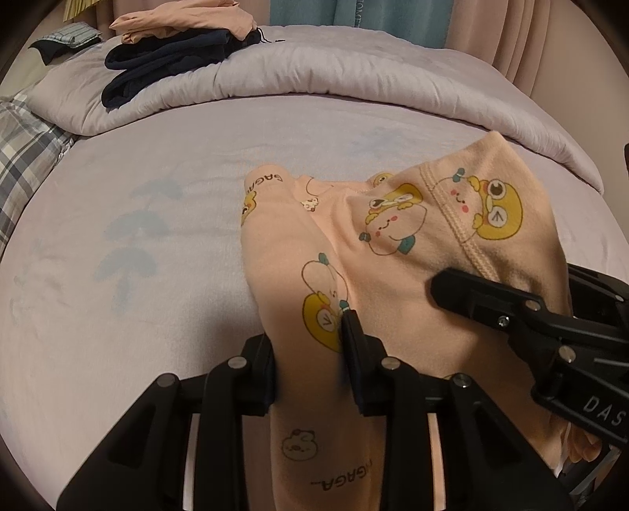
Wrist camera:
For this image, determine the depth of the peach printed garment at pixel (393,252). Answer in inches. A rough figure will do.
The peach printed garment at pixel (393,252) sits about 4 inches away.
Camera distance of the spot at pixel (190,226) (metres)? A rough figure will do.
Around 0.16 metres.
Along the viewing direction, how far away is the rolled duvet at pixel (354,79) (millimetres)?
Somewhere near 284 millimetres.
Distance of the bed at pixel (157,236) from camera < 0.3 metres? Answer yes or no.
yes
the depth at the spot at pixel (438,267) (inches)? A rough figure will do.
Roughly 4 inches from the viewpoint.
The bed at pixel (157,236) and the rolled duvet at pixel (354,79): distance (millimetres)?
approx 325 millimetres
